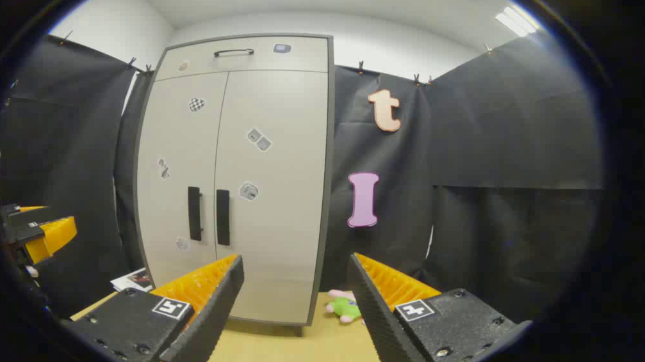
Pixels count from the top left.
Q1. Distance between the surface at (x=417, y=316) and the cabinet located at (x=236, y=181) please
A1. approx. 0.448 metres

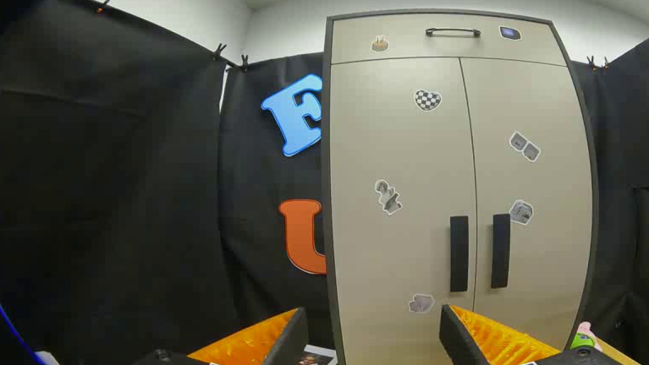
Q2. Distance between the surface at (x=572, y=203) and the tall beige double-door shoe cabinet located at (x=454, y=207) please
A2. approx. 0.249 metres

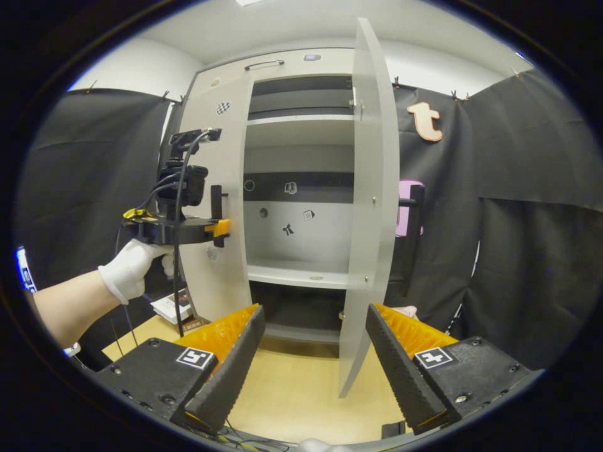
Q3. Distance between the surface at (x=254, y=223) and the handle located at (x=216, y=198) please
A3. approx. 0.300 metres

